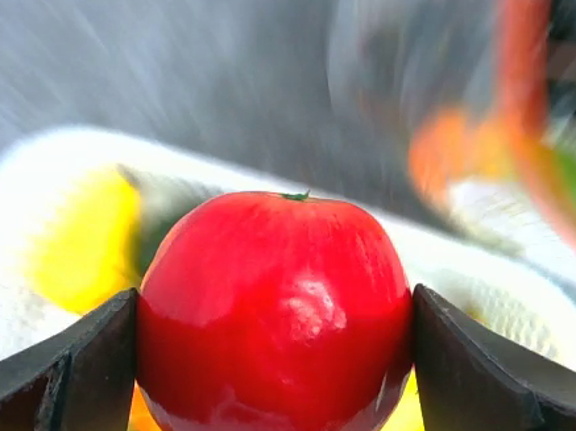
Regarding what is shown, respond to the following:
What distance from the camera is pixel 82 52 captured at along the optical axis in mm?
393

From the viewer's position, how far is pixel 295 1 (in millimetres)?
381

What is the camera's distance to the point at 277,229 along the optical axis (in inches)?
5.15

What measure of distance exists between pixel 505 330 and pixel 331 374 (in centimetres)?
20.9

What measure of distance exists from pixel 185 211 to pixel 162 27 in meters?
0.146

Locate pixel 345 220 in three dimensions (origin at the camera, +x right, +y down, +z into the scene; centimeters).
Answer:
(1.5, 0.1, 13.8)

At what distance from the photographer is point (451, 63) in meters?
0.369

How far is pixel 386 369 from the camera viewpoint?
0.431 ft

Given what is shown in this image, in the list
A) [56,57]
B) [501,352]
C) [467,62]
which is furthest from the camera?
[56,57]

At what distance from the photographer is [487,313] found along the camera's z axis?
0.979 ft

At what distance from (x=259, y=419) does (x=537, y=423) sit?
0.069 m

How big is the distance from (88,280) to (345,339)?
23.7 cm

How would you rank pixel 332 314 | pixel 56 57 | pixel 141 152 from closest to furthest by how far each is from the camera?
1. pixel 332 314
2. pixel 141 152
3. pixel 56 57

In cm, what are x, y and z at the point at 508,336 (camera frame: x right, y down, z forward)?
(12.7, 7.0, 29.6)

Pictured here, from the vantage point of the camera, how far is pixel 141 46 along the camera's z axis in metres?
0.390

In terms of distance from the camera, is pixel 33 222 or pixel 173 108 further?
pixel 173 108

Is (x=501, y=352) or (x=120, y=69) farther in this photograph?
(x=120, y=69)

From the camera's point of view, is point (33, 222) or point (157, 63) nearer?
point (33, 222)

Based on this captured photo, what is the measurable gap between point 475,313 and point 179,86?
0.258m

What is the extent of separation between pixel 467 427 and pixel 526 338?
0.209m

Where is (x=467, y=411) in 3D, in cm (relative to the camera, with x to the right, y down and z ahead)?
(3.5, 3.8, 9.9)

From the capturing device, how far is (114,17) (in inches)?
15.46

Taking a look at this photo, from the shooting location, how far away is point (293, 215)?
0.442 ft
